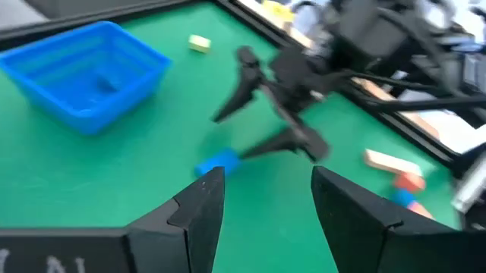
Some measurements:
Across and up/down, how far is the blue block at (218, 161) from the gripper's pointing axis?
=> 4.7cm to the left, 8.5cm down
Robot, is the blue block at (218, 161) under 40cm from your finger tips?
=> yes
